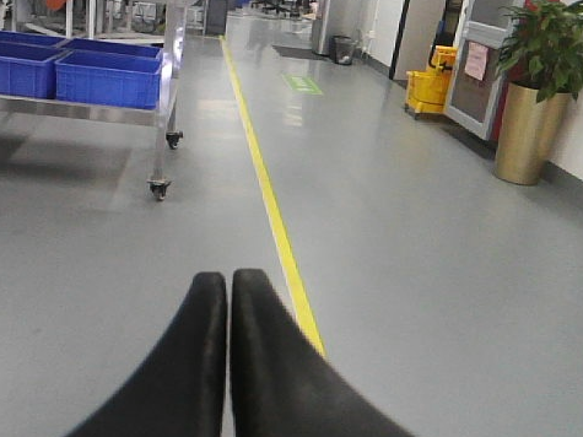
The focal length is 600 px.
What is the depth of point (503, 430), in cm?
148.4
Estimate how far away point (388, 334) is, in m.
1.808
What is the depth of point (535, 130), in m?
3.211
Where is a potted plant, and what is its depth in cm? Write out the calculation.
Location: (546, 47)
Edges: (531, 184), (562, 3)
Size in pixels = √((562 − 531)² + (184 − 3)²) = 184 px
Real size ≈ 95.1 cm
Distance = focal length × real size / size in pixels = 600 × 95.1 / 184 = 310.1 cm
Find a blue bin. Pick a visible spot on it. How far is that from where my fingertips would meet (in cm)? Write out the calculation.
Where the fingertips would meet: pixel (233, 313), depth ≈ 12.0 cm
Blue bin: pixel (91, 77), depth ≈ 236.3 cm
Ahead = object depth − fingertip depth = 236.3 − 12.0 = 224.3 cm
Right of the fingertips ≈ -55.1 cm
Down from the fingertips ≈ -36.0 cm
Distance = √(ahead² + right² + down²) = √(224.3² + (-55.1)² + (-36.0)²) = 233.8 cm
